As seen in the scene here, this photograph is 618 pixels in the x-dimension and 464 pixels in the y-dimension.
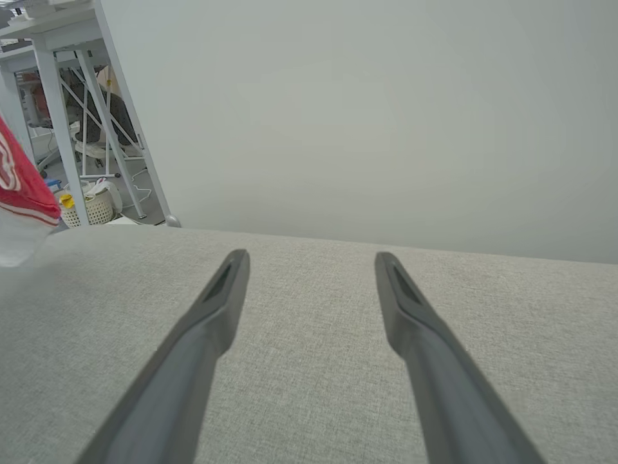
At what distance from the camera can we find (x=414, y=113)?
1.508 feet

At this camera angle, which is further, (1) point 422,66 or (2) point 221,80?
(2) point 221,80

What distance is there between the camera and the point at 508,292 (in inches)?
10.79

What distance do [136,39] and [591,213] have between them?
0.808m

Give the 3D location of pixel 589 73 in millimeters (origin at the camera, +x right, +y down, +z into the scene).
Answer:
(330, -186, 366)

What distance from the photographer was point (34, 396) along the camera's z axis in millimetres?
221

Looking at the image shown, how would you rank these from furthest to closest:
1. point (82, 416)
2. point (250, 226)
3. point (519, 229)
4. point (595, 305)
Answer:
point (250, 226) > point (519, 229) > point (595, 305) > point (82, 416)

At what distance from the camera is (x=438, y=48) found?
0.411 m

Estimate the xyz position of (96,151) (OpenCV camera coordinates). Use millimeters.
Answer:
(-1426, -542, 2050)

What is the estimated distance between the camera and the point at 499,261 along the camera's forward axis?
31.3 centimetres

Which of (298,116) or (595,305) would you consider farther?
(298,116)

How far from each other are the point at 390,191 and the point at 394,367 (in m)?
0.362

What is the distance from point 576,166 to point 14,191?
0.631m

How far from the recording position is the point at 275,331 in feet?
0.829

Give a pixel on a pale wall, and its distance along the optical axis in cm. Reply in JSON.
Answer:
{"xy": [404, 129], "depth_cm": 47.6}

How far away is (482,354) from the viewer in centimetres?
22.0

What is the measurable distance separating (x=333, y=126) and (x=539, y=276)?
35.2 cm

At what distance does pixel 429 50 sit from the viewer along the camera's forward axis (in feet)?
1.366
